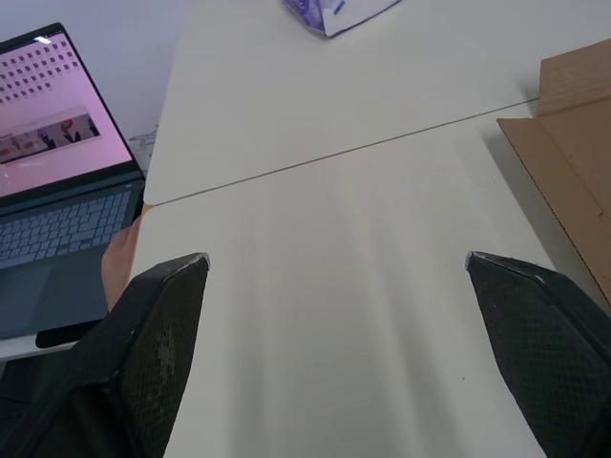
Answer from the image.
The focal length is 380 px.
camera range to the surface at [261, 300]: 24 centimeters
measured distance the surface at [428, 197] to the surface at [261, 300]: 13 centimeters
the surface at [428, 197] depth from viewpoint: 25 centimeters
the surface at [407, 266] or the surface at [491, 134] farther away: the surface at [491, 134]
the surface at [26, 156] camera range: 57 centimeters
the surface at [26, 156] to the surface at [491, 134] dist: 64 centimeters
